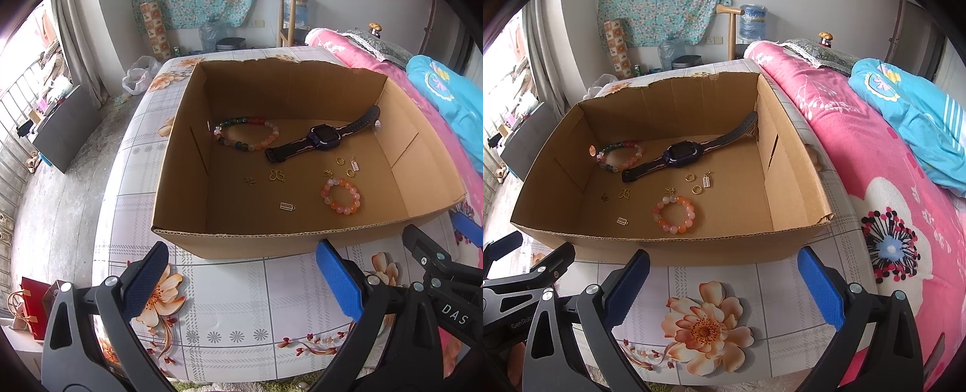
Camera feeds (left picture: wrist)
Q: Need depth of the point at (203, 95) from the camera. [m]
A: 0.218 metres
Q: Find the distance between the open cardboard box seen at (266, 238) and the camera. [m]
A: 0.092 metres
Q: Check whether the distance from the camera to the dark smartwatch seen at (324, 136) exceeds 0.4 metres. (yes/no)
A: no
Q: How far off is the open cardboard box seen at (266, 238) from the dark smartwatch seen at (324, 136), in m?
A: 0.212 metres
